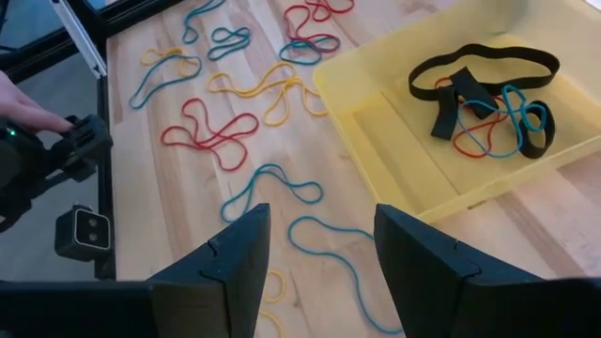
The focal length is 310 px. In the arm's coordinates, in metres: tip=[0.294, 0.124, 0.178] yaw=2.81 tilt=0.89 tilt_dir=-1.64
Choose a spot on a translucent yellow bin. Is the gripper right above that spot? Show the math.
Translucent yellow bin: at (377, 122)
Spot straight below the gripper: (376, 285)
Gap right in the picture ≈ 0.019 m
Gap up in the picture ≈ 0.173 m
Picture right, in the arm's axes = (cos(yaw), sin(yaw)) = (cos(2.81), sin(2.81)) = (-0.946, 0.326)
Picture up, in the arm's axes = (-sin(yaw), cos(yaw)) = (-0.326, -0.946)
Move = gap right * picture right + gap up * picture up = 0.019 * (-0.946, 0.326) + 0.173 * (-0.326, -0.946) = (-0.074, -0.157) m
Goal = tip + move = (0.294, 0.124) + (-0.074, -0.157) = (0.220, -0.033) m
Distance to move = sqrt((-0.074)^2 + (-0.157)^2) = 0.174 m
Lined up (within 0.02 m)? 0.174 >= 0.02, so no
